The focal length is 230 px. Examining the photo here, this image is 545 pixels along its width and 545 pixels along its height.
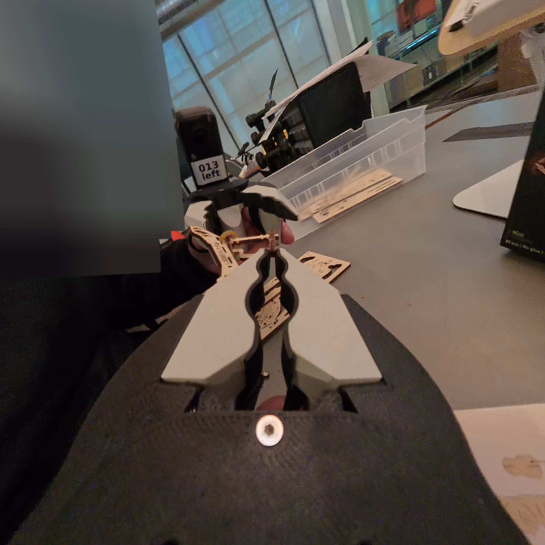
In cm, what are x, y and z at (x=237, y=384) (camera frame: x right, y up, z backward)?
(-1.1, -3.4, -7.0)

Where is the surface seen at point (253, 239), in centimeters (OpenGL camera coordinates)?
(-1.4, 2.3, -16.0)

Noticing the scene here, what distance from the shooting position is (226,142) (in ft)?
14.834

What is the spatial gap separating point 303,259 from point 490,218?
22.3 centimetres

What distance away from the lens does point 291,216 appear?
18.8cm

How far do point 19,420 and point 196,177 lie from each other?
0.902 feet

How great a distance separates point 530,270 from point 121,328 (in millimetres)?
480

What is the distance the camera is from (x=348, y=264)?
11.66 inches

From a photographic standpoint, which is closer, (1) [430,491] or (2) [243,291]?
(1) [430,491]

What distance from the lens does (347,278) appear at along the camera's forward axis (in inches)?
11.19

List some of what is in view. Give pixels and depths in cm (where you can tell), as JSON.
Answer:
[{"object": "clear plastic bin", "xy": [360, 165]}, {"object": "light wooden model assembly", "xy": [250, 241], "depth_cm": 16.1}, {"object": "cut plywood fret", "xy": [324, 265], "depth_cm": 32.1}]

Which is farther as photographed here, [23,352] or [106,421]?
[23,352]

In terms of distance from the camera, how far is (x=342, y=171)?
0.381m

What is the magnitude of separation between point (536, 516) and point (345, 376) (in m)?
0.099

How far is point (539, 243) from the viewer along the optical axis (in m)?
0.176

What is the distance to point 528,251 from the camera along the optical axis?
0.604 feet

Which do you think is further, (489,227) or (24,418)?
(489,227)

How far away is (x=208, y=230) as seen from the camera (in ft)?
0.571
